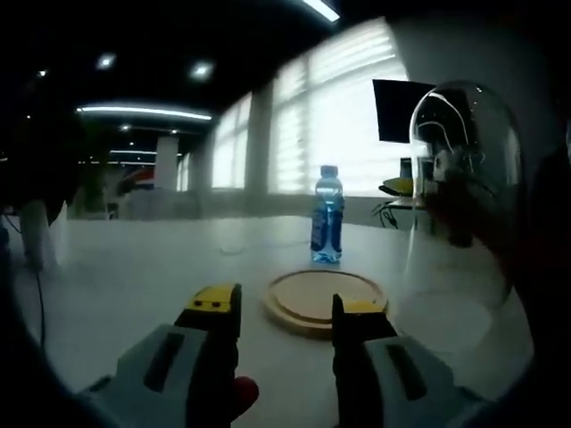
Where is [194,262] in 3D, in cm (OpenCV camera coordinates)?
(-21.9, 12.2, 37.6)

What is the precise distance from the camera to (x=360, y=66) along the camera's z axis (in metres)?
1.374

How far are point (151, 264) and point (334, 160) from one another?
166.6cm

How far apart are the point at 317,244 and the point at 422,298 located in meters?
0.253

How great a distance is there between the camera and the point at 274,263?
0.417m

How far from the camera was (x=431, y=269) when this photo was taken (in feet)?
1.051

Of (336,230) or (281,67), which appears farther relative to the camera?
(281,67)

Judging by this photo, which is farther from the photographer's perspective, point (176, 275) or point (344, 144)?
point (344, 144)

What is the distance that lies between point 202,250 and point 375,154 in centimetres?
142.7

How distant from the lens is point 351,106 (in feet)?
4.958

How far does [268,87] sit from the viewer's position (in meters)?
2.419

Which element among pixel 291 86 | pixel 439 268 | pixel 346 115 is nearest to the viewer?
pixel 439 268

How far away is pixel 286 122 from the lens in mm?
2174

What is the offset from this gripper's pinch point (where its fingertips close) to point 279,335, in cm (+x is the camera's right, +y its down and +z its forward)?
(-0.9, 8.6, 4.5)

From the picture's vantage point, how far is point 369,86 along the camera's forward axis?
1344 mm

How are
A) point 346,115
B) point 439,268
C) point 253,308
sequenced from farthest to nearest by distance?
point 346,115 → point 439,268 → point 253,308

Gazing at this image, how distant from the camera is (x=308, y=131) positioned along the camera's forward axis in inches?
75.88

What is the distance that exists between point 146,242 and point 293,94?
2.289m

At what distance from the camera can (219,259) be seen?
0.417 m

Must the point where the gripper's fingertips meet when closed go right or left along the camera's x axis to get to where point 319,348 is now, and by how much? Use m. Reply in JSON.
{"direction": "right", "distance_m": 0.032}

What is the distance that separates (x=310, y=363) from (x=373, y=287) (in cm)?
16.6

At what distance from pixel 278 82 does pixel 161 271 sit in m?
2.760

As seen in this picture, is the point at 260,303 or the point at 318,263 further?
the point at 318,263

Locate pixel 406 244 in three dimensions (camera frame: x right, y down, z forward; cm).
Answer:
(41.2, 12.7, 57.1)

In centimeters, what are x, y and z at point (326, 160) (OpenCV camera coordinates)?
(35.3, -46.7, 177.1)

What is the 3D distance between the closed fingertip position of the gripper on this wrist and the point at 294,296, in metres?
0.127

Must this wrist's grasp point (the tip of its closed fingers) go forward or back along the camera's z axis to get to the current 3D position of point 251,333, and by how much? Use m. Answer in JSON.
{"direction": "forward", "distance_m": 0.045}
